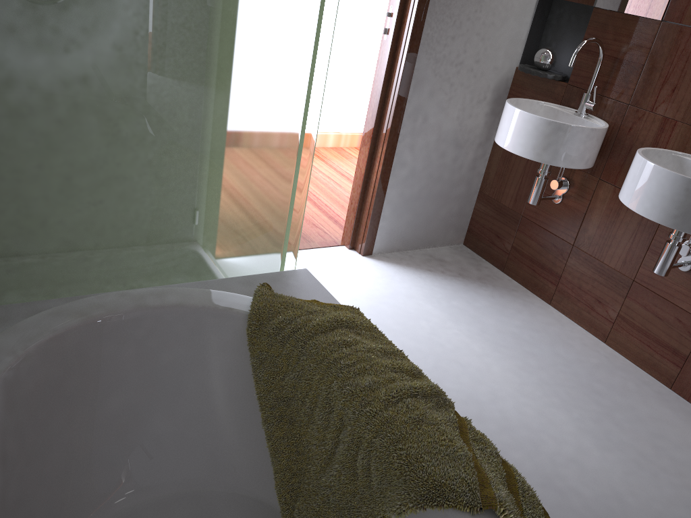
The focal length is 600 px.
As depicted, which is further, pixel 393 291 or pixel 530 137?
pixel 393 291

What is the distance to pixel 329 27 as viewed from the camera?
1.44 meters

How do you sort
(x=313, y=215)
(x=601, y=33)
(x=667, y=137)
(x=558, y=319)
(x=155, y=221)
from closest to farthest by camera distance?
1. (x=155, y=221)
2. (x=667, y=137)
3. (x=601, y=33)
4. (x=558, y=319)
5. (x=313, y=215)

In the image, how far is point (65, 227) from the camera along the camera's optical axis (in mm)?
1345

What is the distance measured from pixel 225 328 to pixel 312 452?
356mm

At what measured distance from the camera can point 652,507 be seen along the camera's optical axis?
70.0 inches

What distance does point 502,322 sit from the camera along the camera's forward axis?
259 cm

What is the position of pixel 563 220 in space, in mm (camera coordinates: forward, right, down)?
(2705, 984, -172)

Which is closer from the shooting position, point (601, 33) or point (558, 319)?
point (601, 33)

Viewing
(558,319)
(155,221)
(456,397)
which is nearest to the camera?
(155,221)

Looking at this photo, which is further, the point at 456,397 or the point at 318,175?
the point at 318,175

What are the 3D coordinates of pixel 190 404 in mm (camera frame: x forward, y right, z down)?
(1469, -380, 357)

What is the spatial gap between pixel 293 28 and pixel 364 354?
2.53 ft

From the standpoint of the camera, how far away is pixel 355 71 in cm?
425

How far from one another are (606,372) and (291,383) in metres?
1.57

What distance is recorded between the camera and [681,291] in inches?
90.0

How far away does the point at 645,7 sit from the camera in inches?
90.2

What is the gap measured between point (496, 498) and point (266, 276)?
0.88m

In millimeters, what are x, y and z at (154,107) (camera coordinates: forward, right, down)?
(1319, -420, -334)

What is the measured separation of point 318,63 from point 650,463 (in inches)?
64.4

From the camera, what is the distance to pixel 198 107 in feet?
4.49

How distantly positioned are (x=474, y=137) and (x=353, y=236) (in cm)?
76

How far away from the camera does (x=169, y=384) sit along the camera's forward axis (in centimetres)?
144
